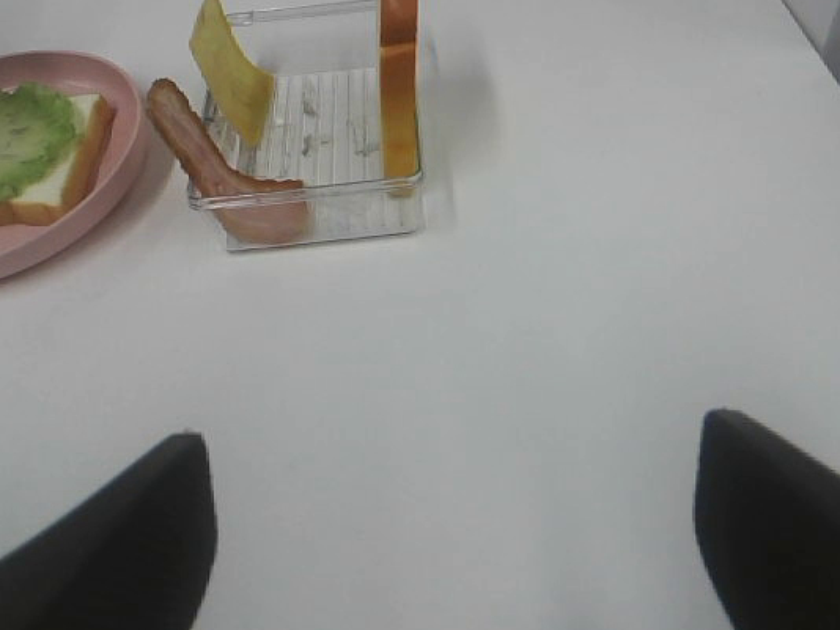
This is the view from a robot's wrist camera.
(1) Consider two statements: the bacon strip seen at (271, 223) is to the right of the crust seen at (33, 214), and the bacon strip seen at (271, 223) is to the left of the crust seen at (33, 214). Which statement holds, the second claim or the first claim?
Options: the second claim | the first claim
Solution: the first claim
(2) If the robot exchanged the positions of the bacon strip seen at (271, 223) and the crust seen at (33, 214), would the bacon strip seen at (271, 223) appear on the left or right of the crust seen at (33, 214)?
Options: right | left
Solution: left
